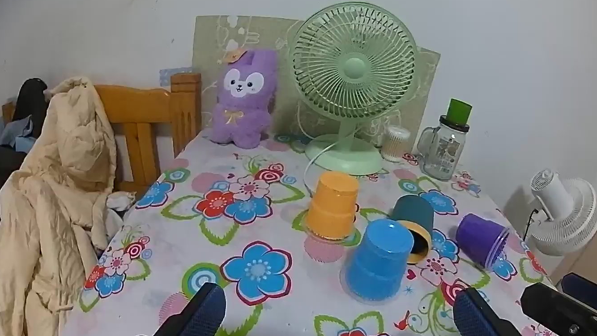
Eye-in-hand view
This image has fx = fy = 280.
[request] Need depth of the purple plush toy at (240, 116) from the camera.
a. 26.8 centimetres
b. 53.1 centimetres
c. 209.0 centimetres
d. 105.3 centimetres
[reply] b. 53.1 centimetres
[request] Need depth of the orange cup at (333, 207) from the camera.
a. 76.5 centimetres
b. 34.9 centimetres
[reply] b. 34.9 centimetres
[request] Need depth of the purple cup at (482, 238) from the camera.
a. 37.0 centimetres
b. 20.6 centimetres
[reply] a. 37.0 centimetres
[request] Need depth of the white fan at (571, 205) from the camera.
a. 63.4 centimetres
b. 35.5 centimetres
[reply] a. 63.4 centimetres
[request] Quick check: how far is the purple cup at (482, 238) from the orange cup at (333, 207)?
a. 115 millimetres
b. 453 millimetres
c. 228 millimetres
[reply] c. 228 millimetres
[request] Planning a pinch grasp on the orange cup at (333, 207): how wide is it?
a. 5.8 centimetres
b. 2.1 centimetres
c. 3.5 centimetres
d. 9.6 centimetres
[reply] a. 5.8 centimetres
